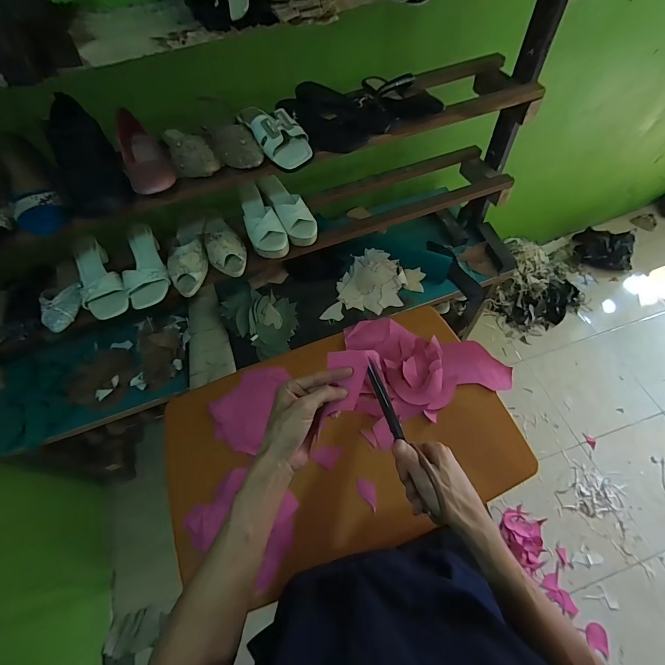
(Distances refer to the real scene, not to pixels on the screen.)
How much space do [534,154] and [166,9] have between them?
1.644 metres

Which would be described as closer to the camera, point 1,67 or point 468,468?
point 1,67

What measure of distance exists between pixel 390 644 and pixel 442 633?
0.199 feet

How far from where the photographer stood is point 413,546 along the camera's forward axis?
0.619 m

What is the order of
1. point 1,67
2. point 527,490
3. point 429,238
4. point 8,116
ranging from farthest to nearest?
point 527,490, point 429,238, point 8,116, point 1,67

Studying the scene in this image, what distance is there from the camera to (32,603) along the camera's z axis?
3.025ft

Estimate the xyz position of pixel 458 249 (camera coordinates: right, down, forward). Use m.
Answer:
(0.419, -0.277, 1.168)

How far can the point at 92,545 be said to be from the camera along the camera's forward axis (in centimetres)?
111.2

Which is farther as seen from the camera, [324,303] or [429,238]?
[429,238]

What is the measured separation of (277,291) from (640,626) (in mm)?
1567

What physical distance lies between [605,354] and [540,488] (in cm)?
70.1

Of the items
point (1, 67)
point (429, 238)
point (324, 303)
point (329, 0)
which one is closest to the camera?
point (1, 67)

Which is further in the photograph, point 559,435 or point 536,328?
point 536,328

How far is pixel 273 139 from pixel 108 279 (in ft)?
1.560

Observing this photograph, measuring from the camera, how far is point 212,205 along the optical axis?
3.355 feet

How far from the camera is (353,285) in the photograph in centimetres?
107.8

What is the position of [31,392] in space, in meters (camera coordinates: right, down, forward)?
(-0.775, 0.155, 0.903)

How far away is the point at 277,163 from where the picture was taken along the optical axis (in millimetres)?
661

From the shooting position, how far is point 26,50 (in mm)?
410

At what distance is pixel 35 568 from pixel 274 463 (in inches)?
40.86

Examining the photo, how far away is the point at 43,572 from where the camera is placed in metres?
0.960

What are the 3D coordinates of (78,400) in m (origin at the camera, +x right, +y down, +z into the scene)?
(-0.666, 0.177, 0.921)

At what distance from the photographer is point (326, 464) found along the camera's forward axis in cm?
73.9
